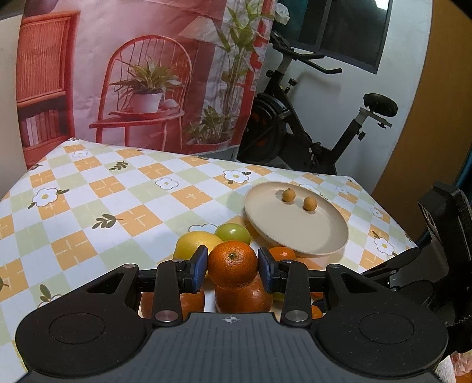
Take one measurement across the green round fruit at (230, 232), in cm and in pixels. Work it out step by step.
Physical span ≈ 4.4 cm
Opposite edges: (216, 230), (250, 235)
Apparent span = √((250 − 216)² + (235 − 230)²) = 34 px
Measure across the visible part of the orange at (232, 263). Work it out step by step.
Physical span ≈ 3.3 cm
Opposite edges: (232, 240), (232, 288)
Apparent span = 288 − 240 = 48 px
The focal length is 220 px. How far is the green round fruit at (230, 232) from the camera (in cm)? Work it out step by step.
Distance = focal length × physical span / apparent span = 220 × 4.4 / 34 = 28.5 cm
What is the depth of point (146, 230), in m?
0.30
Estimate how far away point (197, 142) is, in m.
1.15
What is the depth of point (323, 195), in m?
0.50
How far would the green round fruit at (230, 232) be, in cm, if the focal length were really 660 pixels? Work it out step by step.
Distance = focal length × physical span / apparent span = 660 × 4.4 / 34 = 85.4 cm
